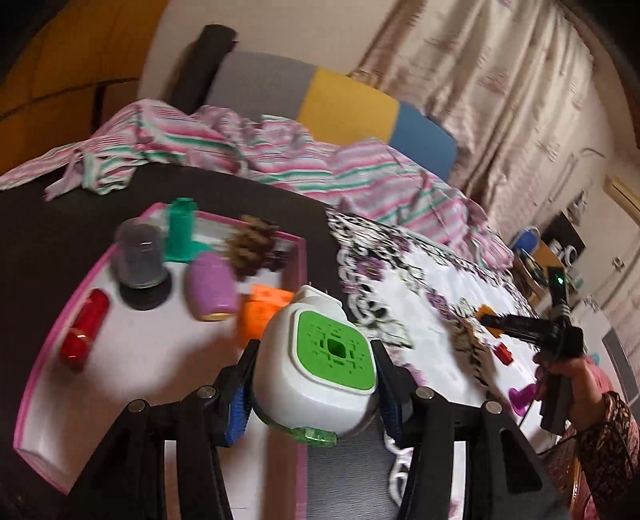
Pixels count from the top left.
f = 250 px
From where the picture was taken, the surface at <311, 459> is about 14 centimetres away.
Along the camera's viewing axis, the surface at <187, 235> is 22 centimetres out.
Between the surface at <276, 307> and the surface at <451, 182>, the lens is nearest to the surface at <276, 307>.
By my estimate, the surface at <377, 469> is 15 centimetres from the camera.
Between the surface at <263, 215> and the surface at <471, 215>, the one closer to the camera is the surface at <263, 215>.
